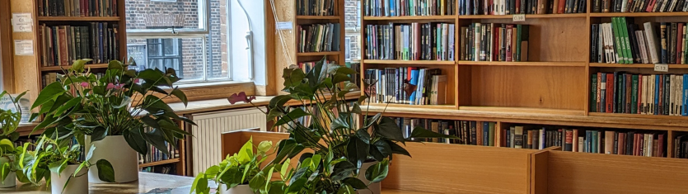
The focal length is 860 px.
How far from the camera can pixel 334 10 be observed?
6.75 meters

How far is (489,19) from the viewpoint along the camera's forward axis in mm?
5183

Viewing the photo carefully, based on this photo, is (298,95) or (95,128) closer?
(298,95)

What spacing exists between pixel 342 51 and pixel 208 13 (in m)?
1.17

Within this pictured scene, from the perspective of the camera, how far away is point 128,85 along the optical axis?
252 centimetres

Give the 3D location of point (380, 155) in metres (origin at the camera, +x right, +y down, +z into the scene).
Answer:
(0.08, 0.13, 1.98)

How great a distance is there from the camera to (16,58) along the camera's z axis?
4828 mm

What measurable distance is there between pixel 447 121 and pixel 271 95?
1.71 meters

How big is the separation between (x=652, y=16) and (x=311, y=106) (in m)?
3.08

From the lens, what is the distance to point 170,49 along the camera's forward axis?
5.95 meters

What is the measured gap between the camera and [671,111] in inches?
179

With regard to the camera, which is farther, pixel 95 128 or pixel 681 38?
pixel 681 38

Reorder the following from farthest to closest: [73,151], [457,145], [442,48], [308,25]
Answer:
1. [308,25]
2. [442,48]
3. [457,145]
4. [73,151]

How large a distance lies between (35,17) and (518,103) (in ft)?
9.24

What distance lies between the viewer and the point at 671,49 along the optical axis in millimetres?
4514

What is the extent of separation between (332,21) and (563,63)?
2.43 metres

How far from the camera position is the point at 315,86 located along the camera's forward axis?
204 cm

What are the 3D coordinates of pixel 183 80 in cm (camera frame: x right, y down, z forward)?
(-112, -12, 606)

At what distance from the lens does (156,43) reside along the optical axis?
230 inches

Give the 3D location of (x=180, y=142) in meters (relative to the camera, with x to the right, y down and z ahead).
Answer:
(-1.02, 0.28, 5.45)

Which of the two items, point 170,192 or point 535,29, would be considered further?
point 535,29

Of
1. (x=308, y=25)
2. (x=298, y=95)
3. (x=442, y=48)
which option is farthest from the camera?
(x=308, y=25)

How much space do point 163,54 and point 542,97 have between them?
256 centimetres
